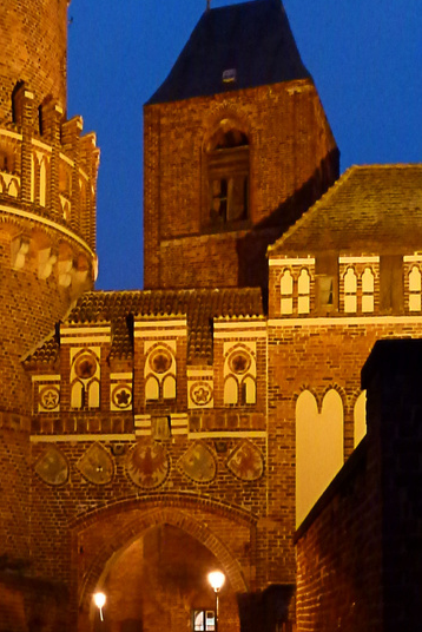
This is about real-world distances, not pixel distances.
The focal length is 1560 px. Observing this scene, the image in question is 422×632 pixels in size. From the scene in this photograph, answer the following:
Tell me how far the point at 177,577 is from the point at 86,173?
12.4 metres

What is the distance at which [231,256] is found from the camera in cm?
3837

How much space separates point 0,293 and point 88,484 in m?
3.99

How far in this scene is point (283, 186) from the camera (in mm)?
37835

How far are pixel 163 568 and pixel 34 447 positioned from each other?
10.7m

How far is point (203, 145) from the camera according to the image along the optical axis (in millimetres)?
39240

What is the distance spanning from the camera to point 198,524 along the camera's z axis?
29.9m

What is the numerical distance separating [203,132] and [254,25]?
15.1 ft

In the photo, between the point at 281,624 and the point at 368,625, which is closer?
the point at 368,625

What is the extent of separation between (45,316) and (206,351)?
336 cm

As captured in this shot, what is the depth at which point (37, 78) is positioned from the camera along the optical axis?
3077 cm

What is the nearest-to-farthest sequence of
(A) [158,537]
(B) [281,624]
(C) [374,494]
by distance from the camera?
(C) [374,494] < (B) [281,624] < (A) [158,537]

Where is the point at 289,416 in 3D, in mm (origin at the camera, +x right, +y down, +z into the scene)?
(1458, 1872, 29574)

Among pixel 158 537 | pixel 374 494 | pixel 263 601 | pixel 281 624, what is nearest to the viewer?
pixel 374 494

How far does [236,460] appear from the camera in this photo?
29647 millimetres

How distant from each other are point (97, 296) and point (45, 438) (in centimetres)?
340

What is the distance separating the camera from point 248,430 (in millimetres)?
29664

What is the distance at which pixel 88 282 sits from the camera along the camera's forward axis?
1277 inches

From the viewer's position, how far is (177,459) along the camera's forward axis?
97.9ft

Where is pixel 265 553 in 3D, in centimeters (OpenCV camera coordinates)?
(100, 436, 2932)

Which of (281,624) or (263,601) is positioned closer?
(281,624)

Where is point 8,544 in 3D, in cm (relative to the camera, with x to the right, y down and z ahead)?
(-375, 422, 2921)
